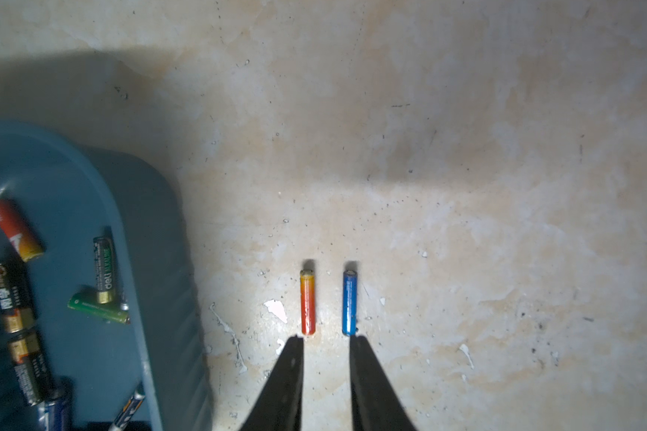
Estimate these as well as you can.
How far ahead of your fingertips is the blue battery seen at <350, 303>, counting only the way the gripper faces (mm)? Reply in plain English. Along the tool axis, the blue battery seen at <350, 303> sits beyond the tool tip by 66 mm.
Is the gripper currently to the right of the blue battery seen at <350, 303>, so that it must move left? Return a boolean. false
What vertical jog, in the tool frame, puts the fingertips in line with the box seen at <159, 260> (mm)? Reply in plain English. The gripper's vertical error to the box seen at <159, 260>, expressed in its own frame, is 2 mm up.
hmm, the box seen at <159, 260>... left of my hand or right? Reply in plain English. To grasp the box seen at <159, 260>, the jaws have to slide left.
What lateral correction lines the TCP up with the orange battery seen at <308, 303> (mm)? Reply in plain English. To be in line with the orange battery seen at <308, 303>, the fingertips should slide 5 mm left.
